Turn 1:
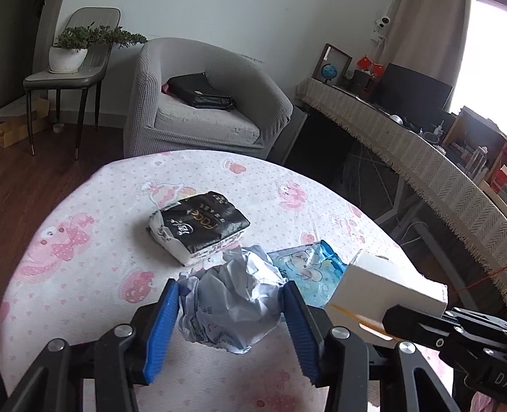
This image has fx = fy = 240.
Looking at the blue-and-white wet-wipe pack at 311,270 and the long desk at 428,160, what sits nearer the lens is the blue-and-white wet-wipe pack.
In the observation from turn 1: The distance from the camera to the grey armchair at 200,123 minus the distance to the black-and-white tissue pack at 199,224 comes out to 29.2 inches.
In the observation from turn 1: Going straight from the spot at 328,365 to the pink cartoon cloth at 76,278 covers 6.3 inches.
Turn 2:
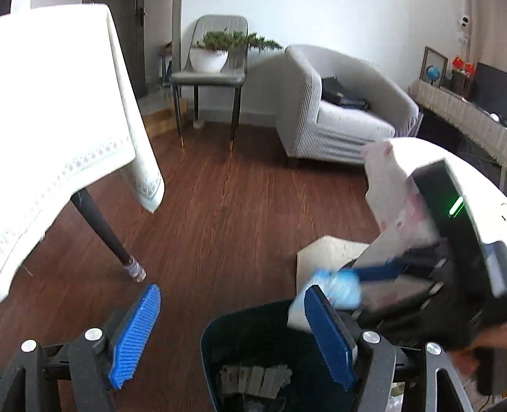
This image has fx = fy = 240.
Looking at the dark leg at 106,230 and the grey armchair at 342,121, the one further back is the grey armchair.
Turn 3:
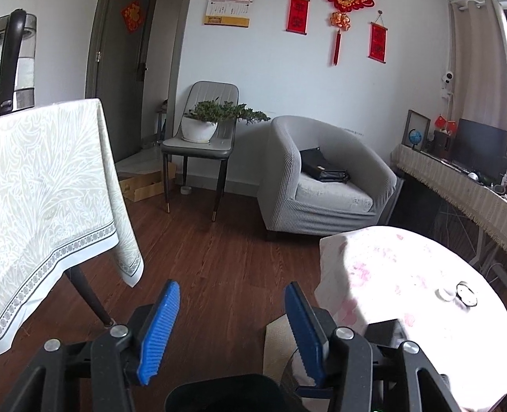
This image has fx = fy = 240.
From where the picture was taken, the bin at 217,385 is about 14.7 inches away.
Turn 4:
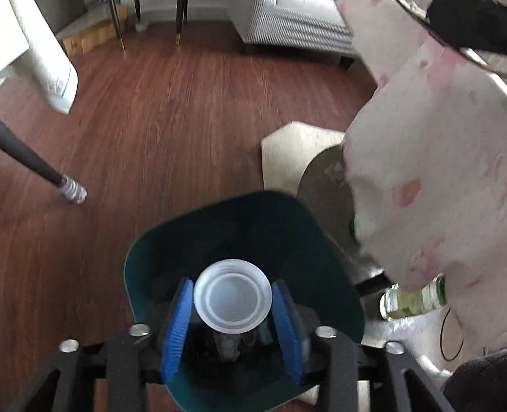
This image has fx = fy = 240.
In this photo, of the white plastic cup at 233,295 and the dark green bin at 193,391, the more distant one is the dark green bin.
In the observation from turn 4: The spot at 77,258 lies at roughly 17.9 inches from the camera.
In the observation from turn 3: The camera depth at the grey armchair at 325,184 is 50.5 inches.
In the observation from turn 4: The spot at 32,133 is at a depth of 23.7 inches.
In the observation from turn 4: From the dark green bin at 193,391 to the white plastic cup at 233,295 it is 7.7 inches.
